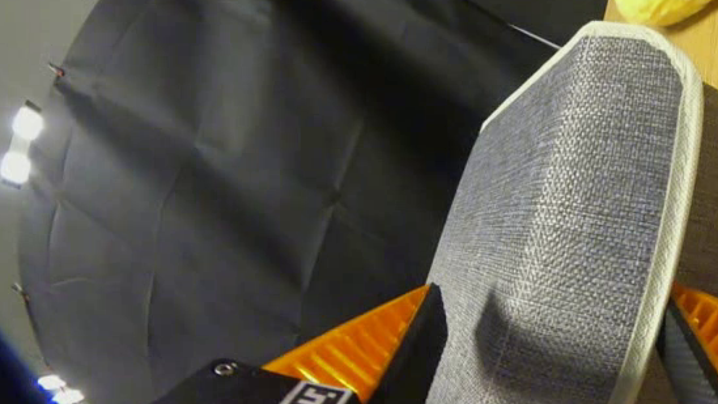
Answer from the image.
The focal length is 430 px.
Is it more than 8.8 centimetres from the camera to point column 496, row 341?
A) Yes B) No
A
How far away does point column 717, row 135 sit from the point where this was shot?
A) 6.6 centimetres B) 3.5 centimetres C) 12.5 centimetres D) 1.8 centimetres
C
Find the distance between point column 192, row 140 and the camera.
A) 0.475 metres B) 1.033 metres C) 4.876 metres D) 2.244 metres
B
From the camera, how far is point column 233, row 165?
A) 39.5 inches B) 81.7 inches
A
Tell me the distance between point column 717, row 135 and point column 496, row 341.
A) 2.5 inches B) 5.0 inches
B
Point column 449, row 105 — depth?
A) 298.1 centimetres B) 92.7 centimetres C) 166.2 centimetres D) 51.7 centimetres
B
